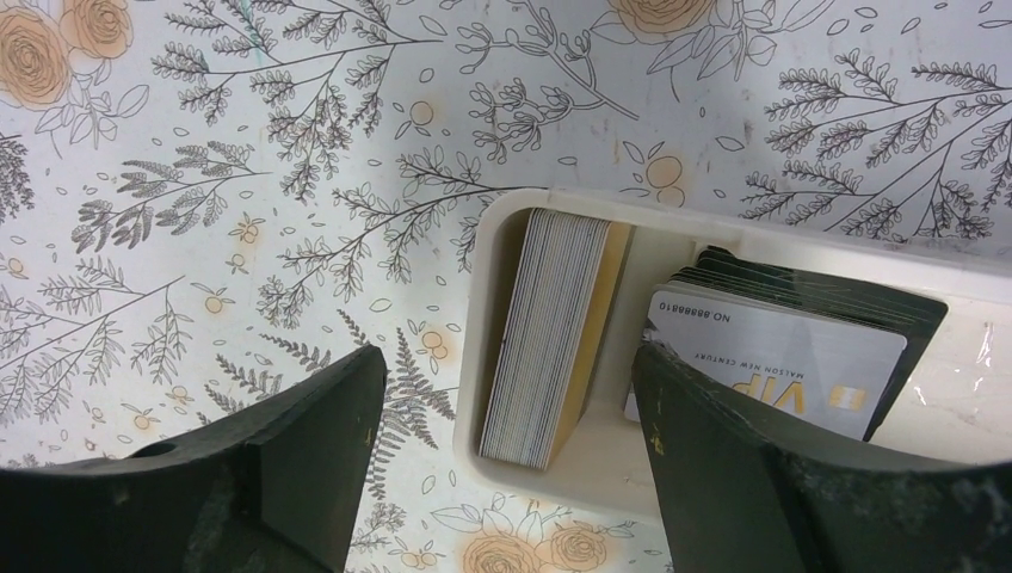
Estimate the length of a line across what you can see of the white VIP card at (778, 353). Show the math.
True size ≈ 8.7 cm
Endpoints: (649, 310), (883, 389)
Size in pixels = √((883 − 649)² + (389 − 310)²) = 247 px
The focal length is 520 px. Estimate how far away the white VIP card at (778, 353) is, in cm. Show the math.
Depth = focal length × true size / size in pixels = 520 × 8.7 / 247 = 18.3 cm
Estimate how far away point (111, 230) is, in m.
0.24
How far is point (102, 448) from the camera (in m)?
0.28
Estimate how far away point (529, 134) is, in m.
0.19
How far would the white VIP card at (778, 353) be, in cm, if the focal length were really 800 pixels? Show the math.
Depth = focal length × true size / size in pixels = 800 × 8.7 / 247 = 28.2 cm
